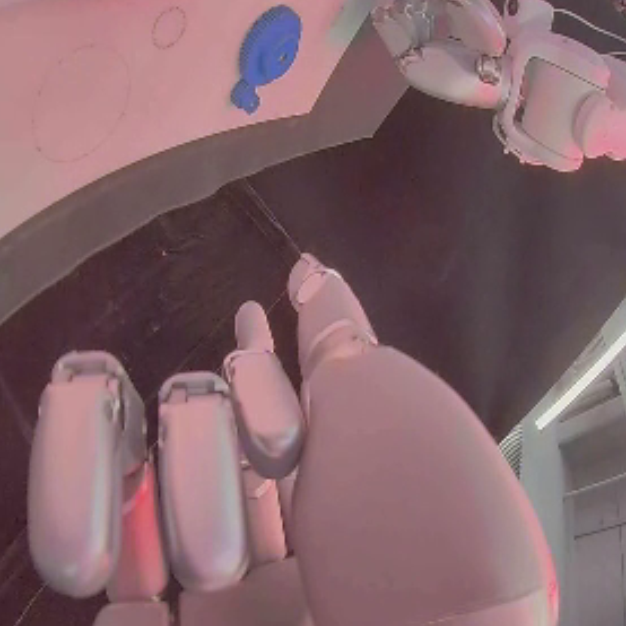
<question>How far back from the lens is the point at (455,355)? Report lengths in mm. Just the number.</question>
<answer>1010</answer>
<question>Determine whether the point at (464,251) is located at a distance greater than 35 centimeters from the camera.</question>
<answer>yes</answer>
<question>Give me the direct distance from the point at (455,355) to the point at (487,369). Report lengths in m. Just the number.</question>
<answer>0.13</answer>
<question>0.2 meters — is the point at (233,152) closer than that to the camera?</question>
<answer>no</answer>
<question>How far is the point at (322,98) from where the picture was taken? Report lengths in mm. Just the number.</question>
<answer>394</answer>
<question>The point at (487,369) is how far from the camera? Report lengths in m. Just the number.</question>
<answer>0.99</answer>
